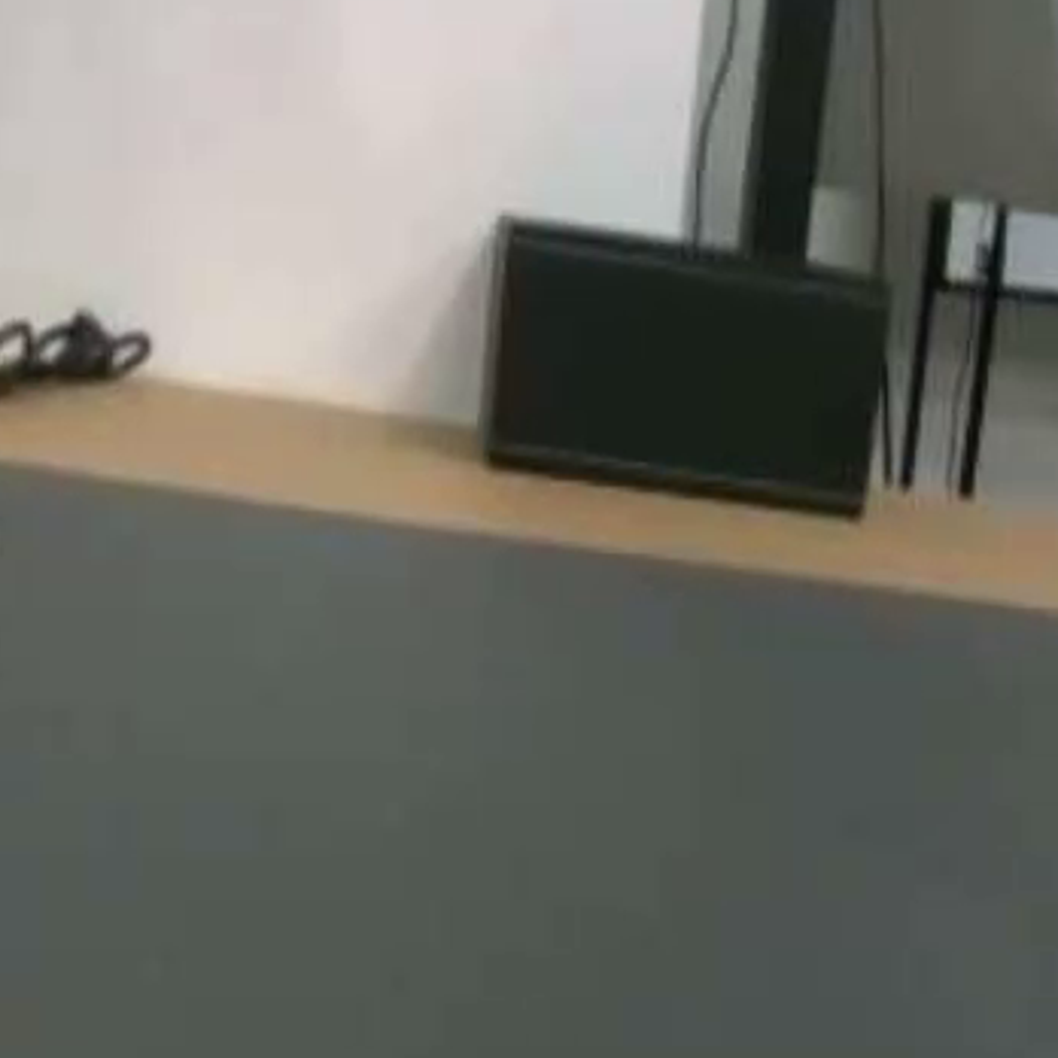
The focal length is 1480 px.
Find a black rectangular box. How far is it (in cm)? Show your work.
Pixel: (676, 366)
Edges: (488, 339), (879, 396)
Size in pixels = sqrt((879 - 488)**2 + (396 - 339)**2) = 395 px
Real size ~ 20.6 cm
Distance from the camera = focal length * real size / size in pixels = 1480 * 20.6 / 395 = 77.2 cm
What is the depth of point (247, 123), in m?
0.871
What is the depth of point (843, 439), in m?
0.775
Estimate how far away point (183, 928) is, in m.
0.318
